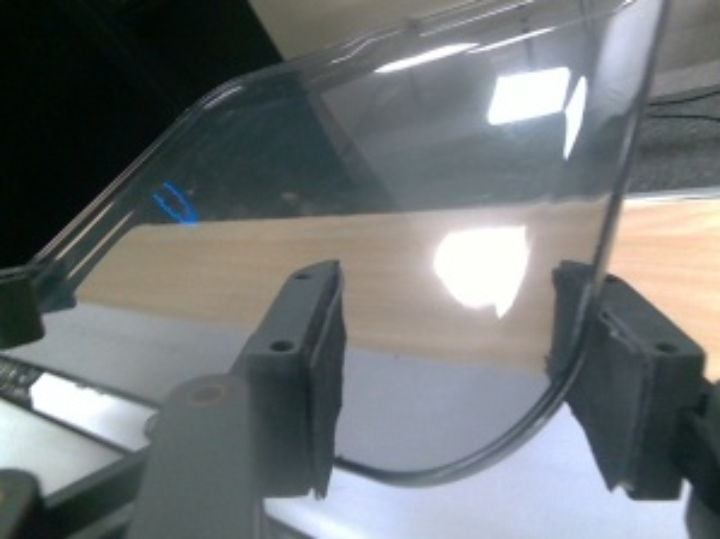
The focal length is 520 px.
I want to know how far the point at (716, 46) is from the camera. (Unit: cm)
Its depth is about 119.0 cm.
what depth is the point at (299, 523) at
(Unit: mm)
About 195 mm.
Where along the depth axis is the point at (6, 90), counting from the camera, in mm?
Around 1145 mm.
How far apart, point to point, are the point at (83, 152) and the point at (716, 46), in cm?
Approximately 152.3 cm.
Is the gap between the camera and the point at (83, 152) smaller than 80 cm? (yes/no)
No
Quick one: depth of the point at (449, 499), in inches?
That's 6.6 in.
